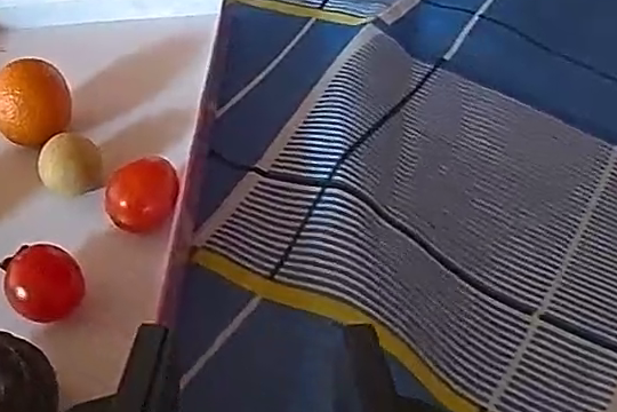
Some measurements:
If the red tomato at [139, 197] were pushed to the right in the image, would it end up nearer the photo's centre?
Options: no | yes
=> yes
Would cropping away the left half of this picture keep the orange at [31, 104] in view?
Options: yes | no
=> no
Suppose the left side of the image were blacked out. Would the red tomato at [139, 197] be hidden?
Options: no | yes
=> yes
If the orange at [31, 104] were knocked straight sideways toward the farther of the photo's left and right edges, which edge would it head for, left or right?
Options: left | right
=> right
